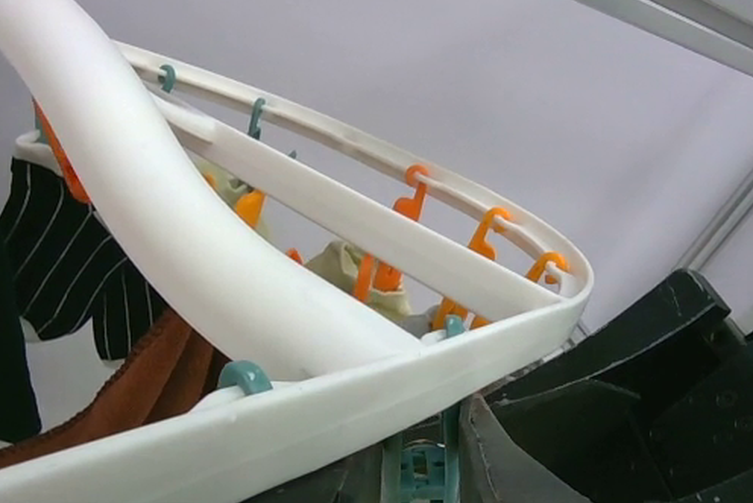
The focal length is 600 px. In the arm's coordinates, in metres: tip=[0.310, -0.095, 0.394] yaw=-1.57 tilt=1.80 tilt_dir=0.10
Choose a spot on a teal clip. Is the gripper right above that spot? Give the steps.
Teal clip: pixel (243, 374)
Going straight down, the gripper lands at: (418, 410)
Offset right in the picture ≈ -0.041 m
Offset up in the picture ≈ -0.036 m (as if seen from straight overhead; perspective puts the point's pixel above the landing spot)
Picture right, in the arm's axes = (cos(yaw), sin(yaw)) = (cos(-1.57), sin(-1.57)) = (0.001, -1.000)
Picture up, in the arm's axes = (-sin(yaw), cos(yaw)) = (1.000, 0.001)
Move = offset right × picture right + offset up × picture up = -0.041 × (0.001, -1.000) + (-0.036) × (1.000, 0.001) = (-0.036, 0.041) m
Goal = tip + move = (0.310, -0.095) + (-0.036, 0.041) = (0.274, -0.054) m
Distance to move = √((-0.036)² + 0.041²) = 0.055 m
Lined up (within 0.02 m)? 0.055 ≥ 0.02, so no
